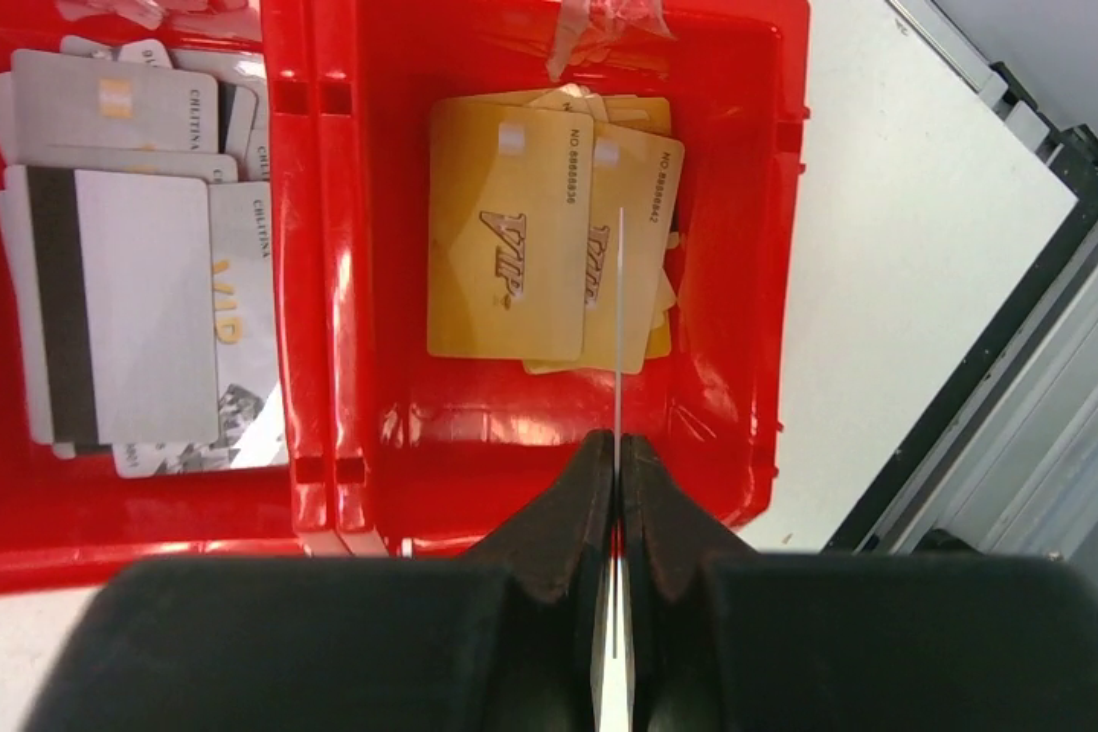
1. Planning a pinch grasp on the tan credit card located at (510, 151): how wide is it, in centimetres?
5.2
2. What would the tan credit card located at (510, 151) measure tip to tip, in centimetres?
8.4
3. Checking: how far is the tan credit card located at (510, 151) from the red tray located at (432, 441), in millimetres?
107
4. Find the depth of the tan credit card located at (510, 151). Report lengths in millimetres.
222
